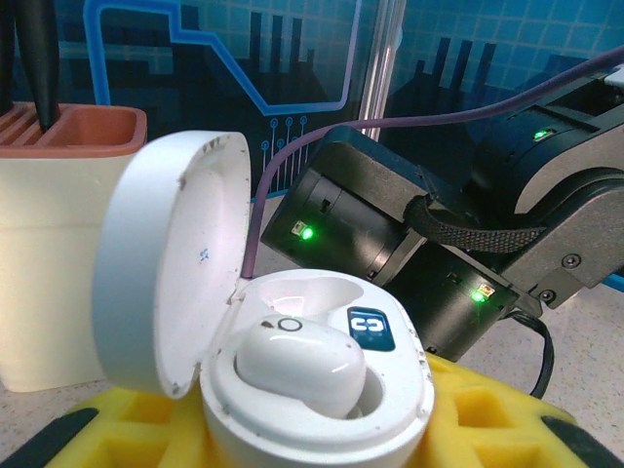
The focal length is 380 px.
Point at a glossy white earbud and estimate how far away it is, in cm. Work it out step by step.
Pixel: (297, 358)
Opposite edges: (245, 337), (363, 385)
Apparent size = √((363 - 245)² + (385 - 337)²) = 127 px
Actual size ≈ 2.0 cm
Depth = focal length × actual size / apparent size = 380 × 2.0 / 127 = 6.0 cm
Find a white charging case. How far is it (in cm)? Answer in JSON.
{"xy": [174, 304], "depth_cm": 6.8}
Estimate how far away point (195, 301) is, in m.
0.078
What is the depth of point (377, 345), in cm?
6.8
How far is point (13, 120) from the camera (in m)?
0.270
